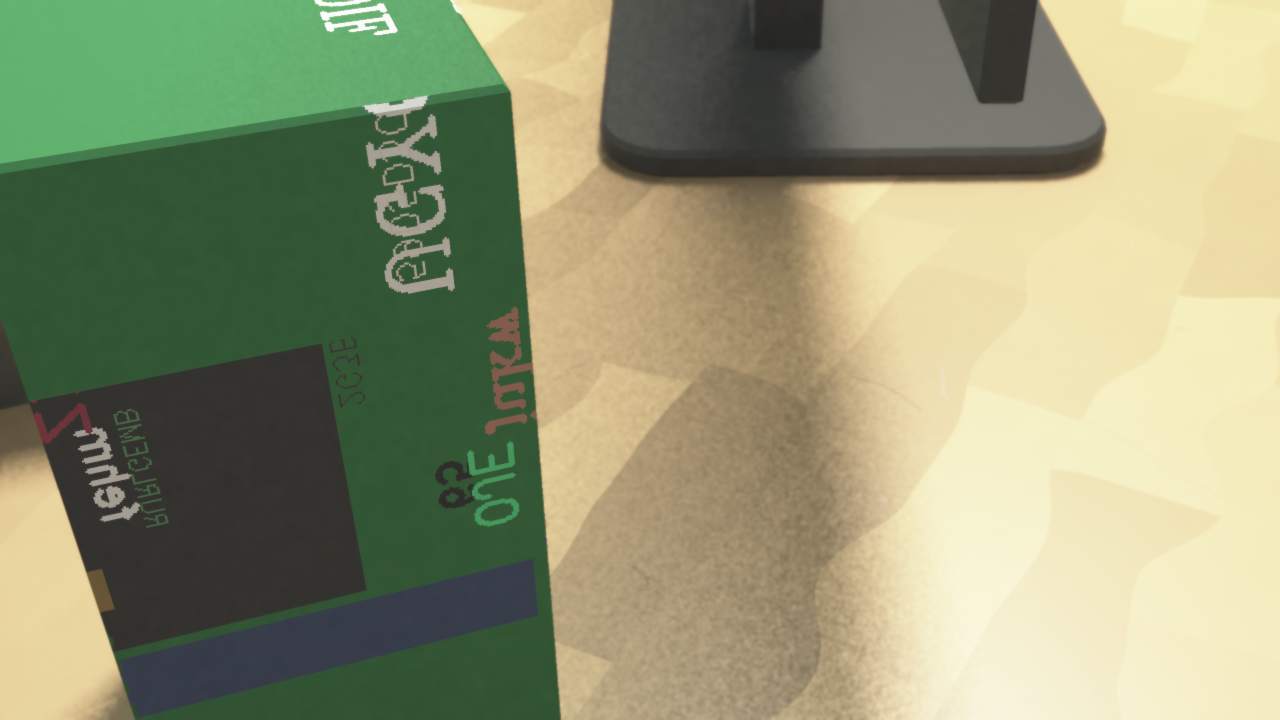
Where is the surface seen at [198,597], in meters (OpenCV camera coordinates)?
(-0.060, 0.032, 0.195)

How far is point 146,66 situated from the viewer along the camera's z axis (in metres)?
0.176

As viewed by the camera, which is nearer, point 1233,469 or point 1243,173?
point 1233,469

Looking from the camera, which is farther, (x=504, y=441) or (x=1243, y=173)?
(x=1243, y=173)

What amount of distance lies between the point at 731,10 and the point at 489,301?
40.4cm

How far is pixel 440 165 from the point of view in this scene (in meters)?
0.171

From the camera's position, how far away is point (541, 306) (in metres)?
0.410

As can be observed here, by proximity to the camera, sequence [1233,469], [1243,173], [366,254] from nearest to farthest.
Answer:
[366,254]
[1233,469]
[1243,173]

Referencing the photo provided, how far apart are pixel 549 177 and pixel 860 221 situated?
0.340 feet

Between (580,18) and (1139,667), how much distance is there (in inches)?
14.85

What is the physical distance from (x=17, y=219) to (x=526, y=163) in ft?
1.080

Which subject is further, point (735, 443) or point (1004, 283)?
point (1004, 283)

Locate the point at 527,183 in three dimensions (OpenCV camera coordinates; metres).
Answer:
(-0.037, -0.058, 0.471)

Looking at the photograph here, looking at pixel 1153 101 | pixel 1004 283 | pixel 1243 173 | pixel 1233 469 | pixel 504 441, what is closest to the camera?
pixel 504 441

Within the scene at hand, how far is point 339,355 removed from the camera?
7.14 inches

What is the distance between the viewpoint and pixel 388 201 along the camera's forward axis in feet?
0.564

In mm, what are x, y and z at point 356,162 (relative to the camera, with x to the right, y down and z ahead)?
(-33, -23, 168)

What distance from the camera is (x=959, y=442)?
355 mm

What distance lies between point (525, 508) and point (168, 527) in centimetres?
4.9

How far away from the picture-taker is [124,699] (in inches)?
11.53

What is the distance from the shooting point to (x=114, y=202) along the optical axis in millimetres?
161

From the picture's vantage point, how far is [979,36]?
254 millimetres

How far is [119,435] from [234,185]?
0.120 feet
